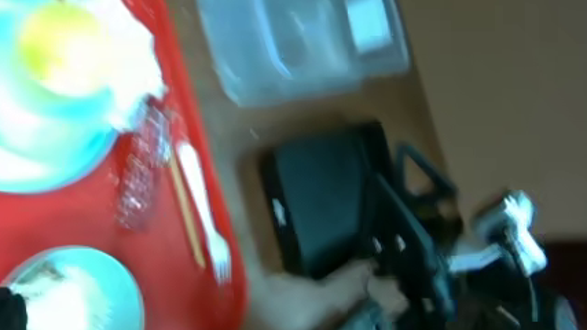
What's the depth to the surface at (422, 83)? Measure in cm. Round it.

roughly 95 cm

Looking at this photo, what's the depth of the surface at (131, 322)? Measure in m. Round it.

roughly 0.40 m

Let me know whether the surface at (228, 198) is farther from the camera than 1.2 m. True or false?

false

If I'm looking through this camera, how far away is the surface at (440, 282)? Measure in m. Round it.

roughly 0.38 m

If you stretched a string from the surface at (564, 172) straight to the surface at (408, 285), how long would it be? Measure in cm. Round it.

roughly 58 cm

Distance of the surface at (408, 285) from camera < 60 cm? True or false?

true

